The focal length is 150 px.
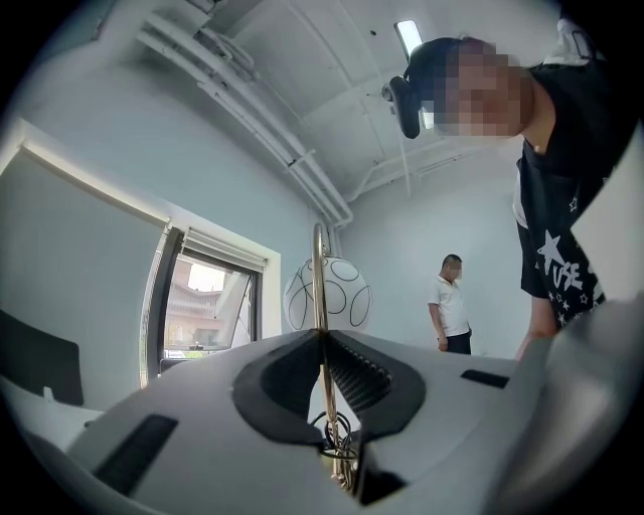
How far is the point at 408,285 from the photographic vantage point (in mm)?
1781

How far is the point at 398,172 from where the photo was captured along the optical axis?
1.745 m

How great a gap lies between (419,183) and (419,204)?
15.76 inches

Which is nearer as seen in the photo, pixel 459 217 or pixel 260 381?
pixel 260 381

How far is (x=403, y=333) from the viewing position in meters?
1.634

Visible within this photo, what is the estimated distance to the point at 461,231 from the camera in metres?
1.596

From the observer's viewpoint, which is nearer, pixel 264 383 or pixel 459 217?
pixel 264 383

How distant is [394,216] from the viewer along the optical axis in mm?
2096

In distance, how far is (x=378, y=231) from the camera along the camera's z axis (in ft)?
7.031

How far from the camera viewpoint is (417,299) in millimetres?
1680

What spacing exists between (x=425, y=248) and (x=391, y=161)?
122.1 centimetres

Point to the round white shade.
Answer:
(349,299)

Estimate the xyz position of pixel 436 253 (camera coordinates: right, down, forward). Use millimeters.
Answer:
(1490, -48, 1710)

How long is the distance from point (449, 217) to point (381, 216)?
980mm

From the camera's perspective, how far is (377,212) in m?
2.214

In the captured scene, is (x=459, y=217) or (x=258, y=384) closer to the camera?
(x=258, y=384)

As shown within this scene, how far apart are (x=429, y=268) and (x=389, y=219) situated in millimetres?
886

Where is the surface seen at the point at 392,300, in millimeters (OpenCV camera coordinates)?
(913, 550, 1812)
